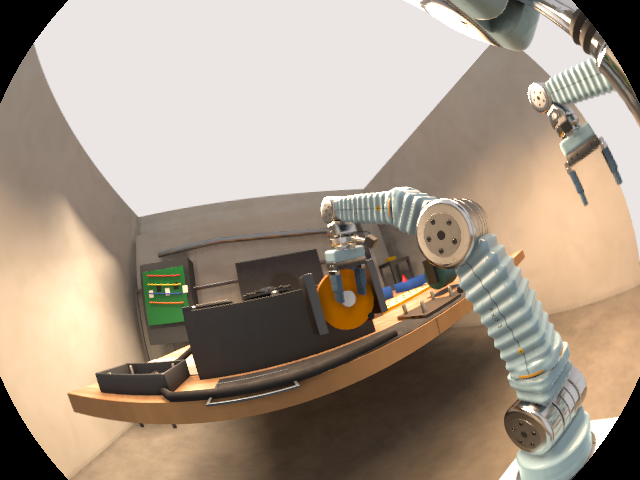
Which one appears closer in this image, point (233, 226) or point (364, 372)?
point (364, 372)

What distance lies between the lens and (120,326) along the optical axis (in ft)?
4.524

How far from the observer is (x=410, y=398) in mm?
1125

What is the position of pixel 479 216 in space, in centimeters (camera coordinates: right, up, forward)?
(21.7, 3.2, 22.7)

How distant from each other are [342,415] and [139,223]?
343.3 centimetres

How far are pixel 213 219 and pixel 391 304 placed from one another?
2.585 metres

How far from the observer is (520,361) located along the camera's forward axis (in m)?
0.145

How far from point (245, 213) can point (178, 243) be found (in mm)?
1054

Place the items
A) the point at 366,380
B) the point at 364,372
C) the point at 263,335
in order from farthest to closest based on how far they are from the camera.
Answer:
1. the point at 366,380
2. the point at 263,335
3. the point at 364,372

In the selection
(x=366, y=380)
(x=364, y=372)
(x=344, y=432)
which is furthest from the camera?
(x=366, y=380)

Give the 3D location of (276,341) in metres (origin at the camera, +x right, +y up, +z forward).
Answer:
(-0.130, -0.303, 0.566)

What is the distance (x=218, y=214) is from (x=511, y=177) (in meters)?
3.572

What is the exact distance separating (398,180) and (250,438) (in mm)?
3423

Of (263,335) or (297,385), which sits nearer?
(297,385)

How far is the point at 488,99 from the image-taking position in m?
1.279

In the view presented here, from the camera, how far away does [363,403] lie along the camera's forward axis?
4.205ft

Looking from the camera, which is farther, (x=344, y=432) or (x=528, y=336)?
(x=344, y=432)

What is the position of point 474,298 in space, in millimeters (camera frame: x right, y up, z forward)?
(204, -77, 217)

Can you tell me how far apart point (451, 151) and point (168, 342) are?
378.1 cm

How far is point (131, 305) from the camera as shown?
1.740 metres

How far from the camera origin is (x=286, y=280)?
2.322 meters

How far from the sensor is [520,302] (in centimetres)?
15.9

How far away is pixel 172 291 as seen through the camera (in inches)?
71.65
